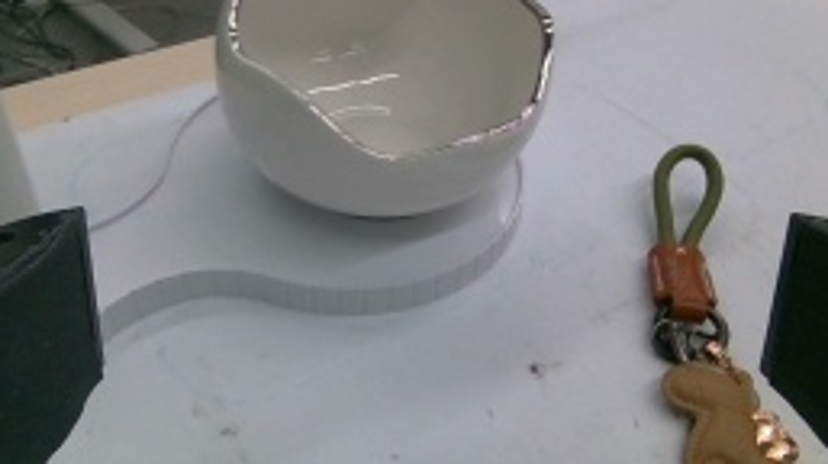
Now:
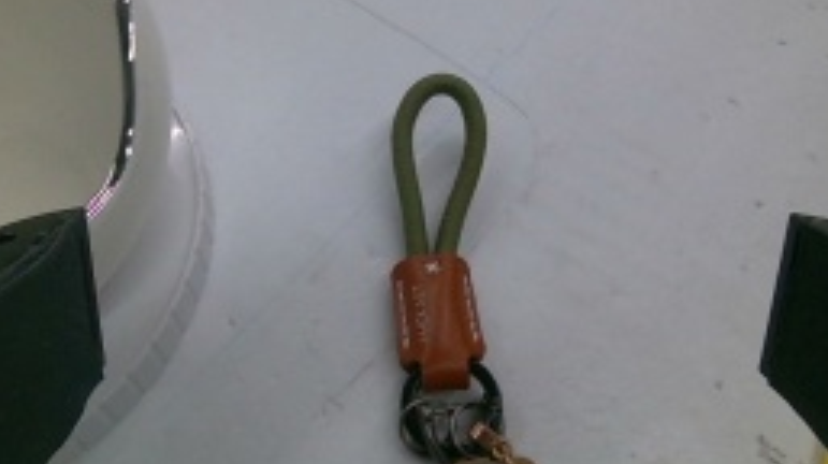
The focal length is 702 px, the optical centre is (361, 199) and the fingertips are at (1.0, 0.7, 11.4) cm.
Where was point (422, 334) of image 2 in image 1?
[673, 282]
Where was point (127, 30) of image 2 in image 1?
[547, 54]
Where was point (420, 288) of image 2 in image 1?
[671, 259]
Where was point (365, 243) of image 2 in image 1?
[628, 239]
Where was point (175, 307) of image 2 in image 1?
[495, 242]
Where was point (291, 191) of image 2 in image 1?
[576, 200]
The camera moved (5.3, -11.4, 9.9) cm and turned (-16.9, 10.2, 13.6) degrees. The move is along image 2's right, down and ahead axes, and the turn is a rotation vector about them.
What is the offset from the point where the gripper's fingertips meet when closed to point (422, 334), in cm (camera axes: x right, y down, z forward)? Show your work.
In image 1: (673, 282)
Lens distortion: small
With the camera's turn undone = (673, 282) rotated by (16.9, -10.2, -13.6) degrees = (524, 17)
Parallax in y = 17 - 334 = -317 px
Pixels from centre = 17 - 199 = -182 px
Depth = (focal length * move down - pixels from centre * move ahead) / parallax = (702 * (-11.4) - (-182) * 9.9) / (-317) = (-8002.8 - (-1801.8)) / (-317) = -6201 / (-317) = 19.6 cm
Right of the camera = (x - centre x) * depth / focal length = (422 - 361) * 19.6 / 702 = 1.7 cm
Down from the camera = (y - centre y) * depth / focal length = (334 - 199) * 19.6 / 702 = 3.8 cm
From the fingertips = (right, down, depth) - fingertips = (1.7, 3.8, 19.6) - (1.0, 0.7, 11.4) = (0.7, 3.1, 8.2) cm
If I closed now, would that point be between the fingertips? no
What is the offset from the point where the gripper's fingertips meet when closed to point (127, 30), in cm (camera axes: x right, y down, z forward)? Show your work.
In image 1: (547, 54)
Lens distortion: small
With the camera's turn undone = (547, 54) rotated by (16.9, -10.2, -13.6) degrees = (364, -204)
Parallax in x = 364 - 127 = 237 px
Pixels from centre = 364 - 361 = 3 px
Depth = (focal length * move right - pixels from centre * move ahead) / parallax = (702 * 5.3 - 3 * 9.9) / 237 = (3720.6 - 29.7) / 237 = 3690.9 / 237 = 15.6 cm
Right of the camera = (x - centre x) * depth / focal length = (127 - 361) * 15.6 / 702 = -5.2 cm
Down from the camera = (y - centre y) * depth / focal length = (30 - 199) * 15.6 / 702 = -3.8 cm
From the fingertips = (right, down, depth) - fingertips = (-5.2, -3.8, 15.6) - (1.0, 0.7, 11.4) = (-6.2, -4.5, 4.2) cm
If I closed now, would that point be between the fingertips? no
